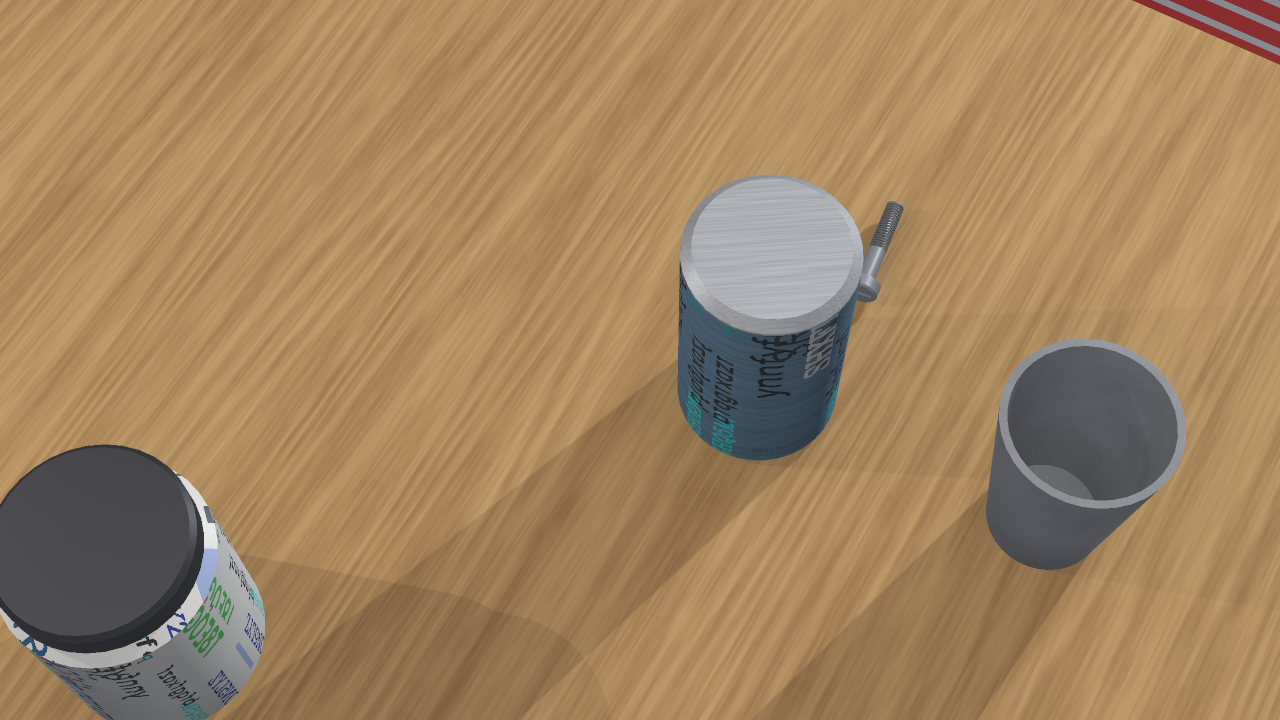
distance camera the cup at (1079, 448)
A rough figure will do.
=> About 725 millimetres
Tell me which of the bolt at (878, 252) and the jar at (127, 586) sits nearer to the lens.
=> The jar
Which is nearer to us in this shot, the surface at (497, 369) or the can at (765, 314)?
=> The can at (765, 314)
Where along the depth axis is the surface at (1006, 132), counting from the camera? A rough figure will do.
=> About 818 millimetres
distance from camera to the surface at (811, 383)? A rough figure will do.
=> About 689 millimetres
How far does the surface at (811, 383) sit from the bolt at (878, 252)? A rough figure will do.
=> About 111 millimetres
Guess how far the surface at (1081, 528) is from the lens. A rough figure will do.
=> About 665 millimetres
